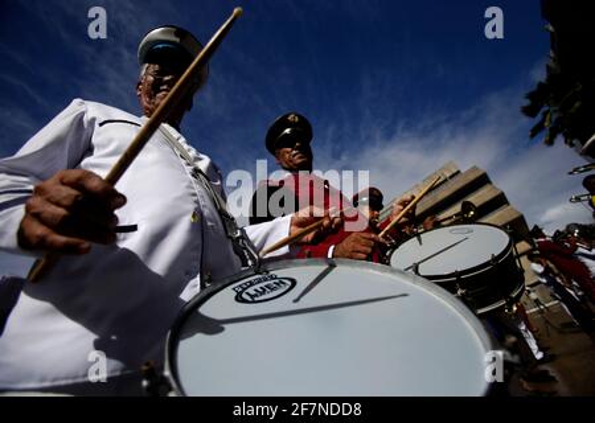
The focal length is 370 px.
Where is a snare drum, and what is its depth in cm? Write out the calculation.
Pixel: (327, 336)
Opposite edges: (168, 336), (488, 339)
Size in pixels = sqrt((488 - 168)^2 + (339 - 336)^2) = 320 px
Physical size ≈ 38.7 cm
Depth = focal length * physical size / size in pixels = 370 * 38.7 / 320 = 44.7 cm
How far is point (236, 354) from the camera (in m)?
0.425
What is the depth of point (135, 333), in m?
0.485
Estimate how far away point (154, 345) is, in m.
0.498
